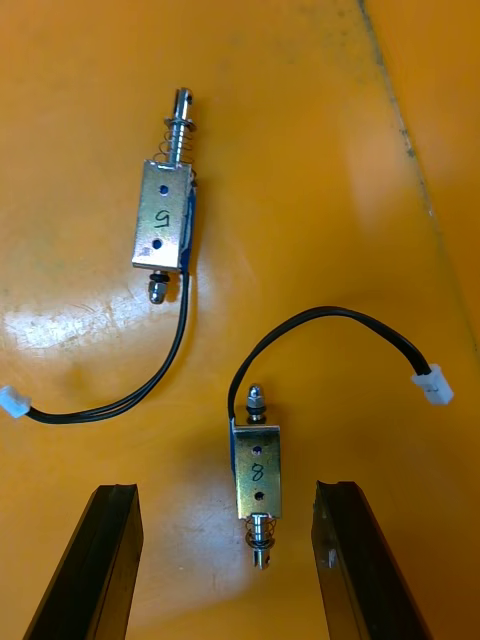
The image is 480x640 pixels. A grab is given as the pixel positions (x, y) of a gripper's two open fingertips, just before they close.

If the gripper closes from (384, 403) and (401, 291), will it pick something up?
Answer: Yes

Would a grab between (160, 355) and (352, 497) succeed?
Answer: No

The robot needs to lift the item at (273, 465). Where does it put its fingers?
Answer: [[194, 415], [426, 345]]

